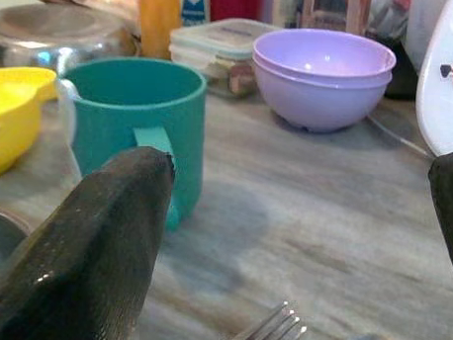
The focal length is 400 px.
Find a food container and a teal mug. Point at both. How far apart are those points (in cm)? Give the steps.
Food container: pixel (217, 48), depth ~ 42.2 cm
Teal mug: pixel (122, 108), depth ~ 19.1 cm
Offset across the image ~ 9.2 cm
Depth offset = 42.2 - 19.1 = 23.1 cm
Straight-line distance = sqrt(offset across the image**2 + depth offset**2) = sqrt(9.2**2 + 23.1**2) = 24.9 cm
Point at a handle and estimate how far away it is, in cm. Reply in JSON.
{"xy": [148, 137], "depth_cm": 19.2}
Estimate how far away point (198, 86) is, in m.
0.240
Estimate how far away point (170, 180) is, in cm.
9.8
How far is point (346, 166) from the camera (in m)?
0.354
